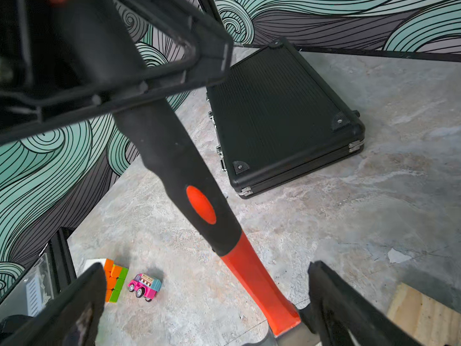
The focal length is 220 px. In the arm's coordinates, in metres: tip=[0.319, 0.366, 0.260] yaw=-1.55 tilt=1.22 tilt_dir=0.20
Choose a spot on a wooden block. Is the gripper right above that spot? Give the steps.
Wooden block: at (432, 324)
Spot straight below the gripper: (261, 307)
Error right in the image ≈ 0.125 m
Error up in the image ≈ -0.006 m
Image right, in the arm's axes = (cos(yaw), sin(yaw)) = (cos(-1.55), sin(-1.55)) = (0.021, -1.000)
Image up, in the arm's axes = (-sin(yaw), cos(yaw)) = (1.000, 0.021)
Move = error right × image right + error up × image up = 0.125 × (0.021, -1.000) + (-0.006) × (1.000, 0.021) = (-0.003, -0.125) m
New position = tip + move = (0.319, 0.366) + (-0.003, -0.125) = (0.316, 0.241) m
Length of the move = √((-0.003)² + (-0.125)²) = 0.125 m
Lined up (within 0.02 m)? 0.125 ≥ 0.02, so no
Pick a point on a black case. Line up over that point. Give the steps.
Black case: at (287, 127)
Spot straight below the gripper: (261, 307)
Error right in the image ≈ 0.062 m
Error up in the image ≈ 0.242 m
Image right, in the arm's axes = (cos(yaw), sin(yaw)) = (cos(-1.55), sin(-1.55)) = (0.021, -1.000)
Image up, in the arm's axes = (-sin(yaw), cos(yaw)) = (1.000, 0.021)
Move = error right × image right + error up × image up = 0.062 × (0.021, -1.000) + 0.242 × (1.000, 0.021) = (0.243, -0.057) m
New position = tip + move = (0.319, 0.366) + (0.243, -0.057) = (0.562, 0.309) m
Length of the move = √(0.243² + (-0.057)²) = 0.250 m
Lined up before moving (within 0.02 m)? 0.250 ≥ 0.02, so no
